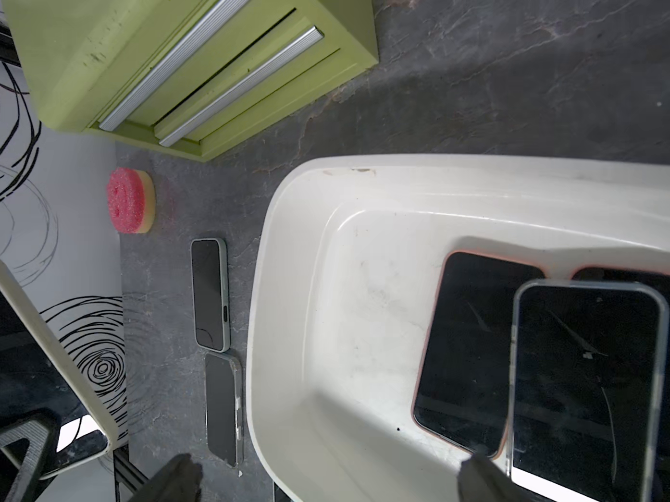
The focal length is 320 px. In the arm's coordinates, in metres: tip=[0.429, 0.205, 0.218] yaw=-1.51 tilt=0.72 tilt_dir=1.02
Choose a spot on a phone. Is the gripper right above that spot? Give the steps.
Phone: at (209, 250)
Spot straight below the gripper: (478, 340)
Error right in the image ≈ -0.350 m
Error up in the image ≈ 0.069 m
Image right, in the arm's axes = (cos(yaw), sin(yaw)) = (cos(-1.51), sin(-1.51)) = (0.061, -0.998)
Image up, in the arm's axes = (-sin(yaw), cos(yaw)) = (0.998, 0.061)
Move = error right × image right + error up × image up = -0.350 × (0.061, -0.998) + 0.069 × (0.998, 0.061) = (0.048, 0.354) m
Target = tip + move = (0.429, 0.205) + (0.048, 0.354) = (0.477, 0.559) m
Length of the move = √(0.048² + 0.354²) = 0.357 m
Lined up (within 0.02 m)? 0.357 ≥ 0.02, so no
